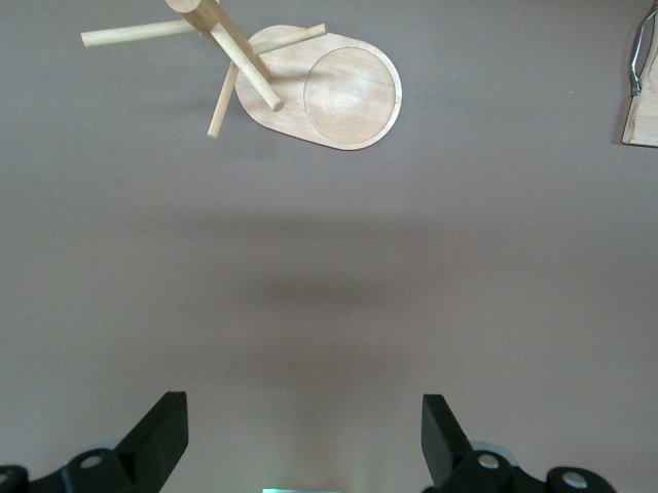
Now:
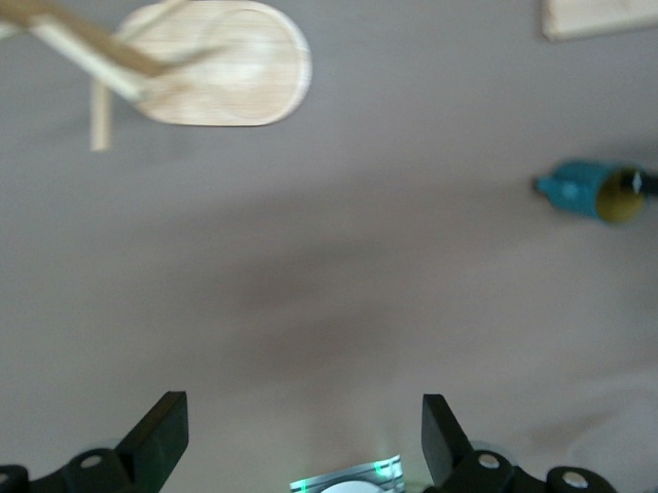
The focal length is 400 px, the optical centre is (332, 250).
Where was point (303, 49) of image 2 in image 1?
[398, 94]
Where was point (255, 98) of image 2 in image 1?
[344, 124]
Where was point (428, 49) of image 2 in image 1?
[510, 124]
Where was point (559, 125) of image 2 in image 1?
[614, 224]
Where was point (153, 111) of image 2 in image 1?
[254, 112]
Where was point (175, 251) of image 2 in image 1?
[231, 238]
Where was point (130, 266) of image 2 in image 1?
[187, 240]
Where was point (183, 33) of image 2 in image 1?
[300, 54]
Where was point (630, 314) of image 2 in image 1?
[640, 426]
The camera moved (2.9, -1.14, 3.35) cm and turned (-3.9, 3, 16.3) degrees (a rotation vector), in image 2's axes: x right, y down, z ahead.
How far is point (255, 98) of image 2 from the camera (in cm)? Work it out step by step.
Match in image 1: (344, 124)
Lens distortion: small
With the camera's turn undone = (344, 124) rotated by (3.9, -3, -16.3) degrees = (283, 98)
Disparity in x = 283 - 255 = 28 px
Pixels from centre = 283 - 332 = -49 px
Depth = (focal length · move right - pixels from centre · move ahead) / disparity = (400 · 2.9 - (-49) · 3.35) / 28 = (1160 - (-164.15)) / 28 = 1324.15 / 28 = 47.3 cm
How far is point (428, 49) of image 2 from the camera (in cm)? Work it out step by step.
Match in image 1: (510, 124)
Lens distortion: small
With the camera's turn undone = (510, 124) rotated by (3.9, -3, -16.3) degrees = (444, 54)
Disparity in x = 444 - 428 = 16 px
Pixels from centre = 444 - 332 = 112 px
Depth = (focal length · move right - pixels from centre · move ahead) / disparity = (400 · 2.9 - 112 · 3.35) / 16 = (1160 - 375.2) / 16 = 784.8 / 16 = 49.0 cm
